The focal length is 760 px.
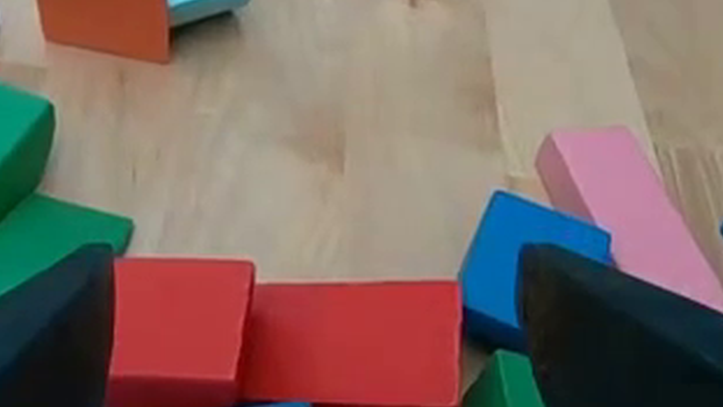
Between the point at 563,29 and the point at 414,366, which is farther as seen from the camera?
the point at 563,29

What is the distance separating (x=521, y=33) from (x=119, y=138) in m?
0.14

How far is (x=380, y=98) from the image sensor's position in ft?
0.78

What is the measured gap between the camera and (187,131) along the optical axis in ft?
0.70

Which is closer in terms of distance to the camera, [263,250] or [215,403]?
[215,403]

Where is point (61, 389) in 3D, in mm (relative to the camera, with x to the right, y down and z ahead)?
(-34, 21, 83)

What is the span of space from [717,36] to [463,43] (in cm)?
9.6

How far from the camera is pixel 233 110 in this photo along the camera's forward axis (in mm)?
223

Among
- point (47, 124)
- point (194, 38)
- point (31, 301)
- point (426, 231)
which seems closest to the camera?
point (31, 301)

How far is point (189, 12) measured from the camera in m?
0.23

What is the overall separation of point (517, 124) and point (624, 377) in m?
0.16

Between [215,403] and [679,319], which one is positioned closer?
[679,319]

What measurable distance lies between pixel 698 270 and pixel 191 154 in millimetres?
132

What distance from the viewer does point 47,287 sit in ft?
0.28

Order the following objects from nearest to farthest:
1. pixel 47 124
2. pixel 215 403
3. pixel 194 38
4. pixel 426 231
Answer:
pixel 215 403 < pixel 47 124 < pixel 426 231 < pixel 194 38

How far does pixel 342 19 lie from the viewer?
0.26m

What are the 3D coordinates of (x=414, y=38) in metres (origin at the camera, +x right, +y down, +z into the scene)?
(0.017, -0.056, 0.258)

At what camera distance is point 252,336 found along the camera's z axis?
0.17 m

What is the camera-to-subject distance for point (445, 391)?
0.15m

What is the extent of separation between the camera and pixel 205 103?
0.22 metres

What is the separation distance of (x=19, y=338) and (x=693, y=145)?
22.5 cm

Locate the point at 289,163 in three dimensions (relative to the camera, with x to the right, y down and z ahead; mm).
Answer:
(-21, -11, 214)

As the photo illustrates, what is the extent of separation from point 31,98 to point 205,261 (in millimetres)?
69
